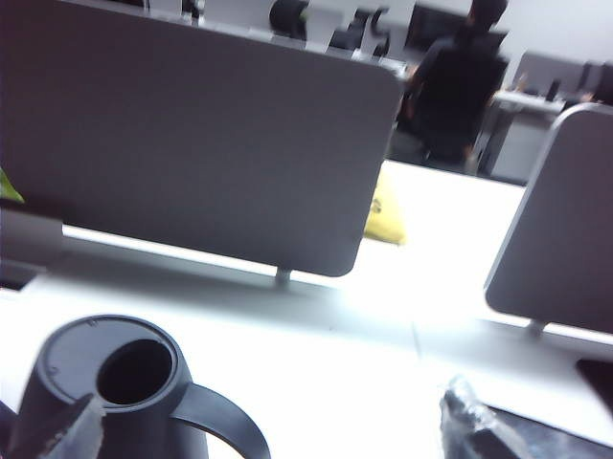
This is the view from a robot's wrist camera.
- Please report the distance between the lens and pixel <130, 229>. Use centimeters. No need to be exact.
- Its depth is about 64 centimeters.
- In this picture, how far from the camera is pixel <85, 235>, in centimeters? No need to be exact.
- 69 centimeters from the camera.
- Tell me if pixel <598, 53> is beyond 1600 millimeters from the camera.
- Yes
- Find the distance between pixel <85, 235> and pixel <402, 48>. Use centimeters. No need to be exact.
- About 348 centimeters.
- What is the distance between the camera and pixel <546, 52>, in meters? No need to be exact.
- It's 3.66 meters away.
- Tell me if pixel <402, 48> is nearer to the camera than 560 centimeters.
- Yes
